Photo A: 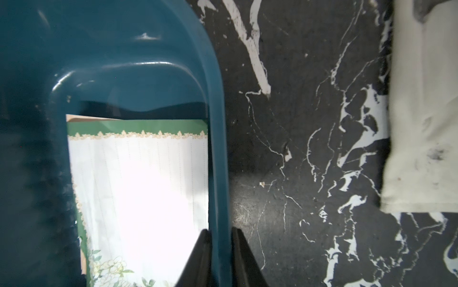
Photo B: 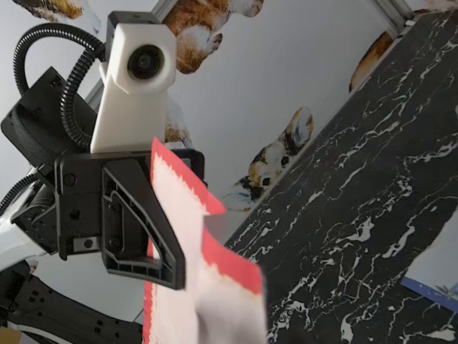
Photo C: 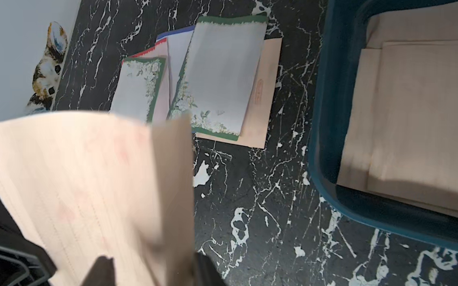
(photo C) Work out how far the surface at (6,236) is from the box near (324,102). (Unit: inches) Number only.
11.2
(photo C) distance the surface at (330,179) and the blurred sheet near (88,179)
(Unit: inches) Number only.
10.8
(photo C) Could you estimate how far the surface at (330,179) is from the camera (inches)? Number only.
12.7
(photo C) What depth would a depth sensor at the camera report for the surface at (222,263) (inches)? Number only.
15.2
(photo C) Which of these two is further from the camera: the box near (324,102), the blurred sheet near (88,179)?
box
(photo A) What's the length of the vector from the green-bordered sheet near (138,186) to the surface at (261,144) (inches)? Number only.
4.0
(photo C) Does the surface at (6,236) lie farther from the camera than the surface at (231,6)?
no
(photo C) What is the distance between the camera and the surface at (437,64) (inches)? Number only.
12.3
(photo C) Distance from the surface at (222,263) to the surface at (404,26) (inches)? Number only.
12.8
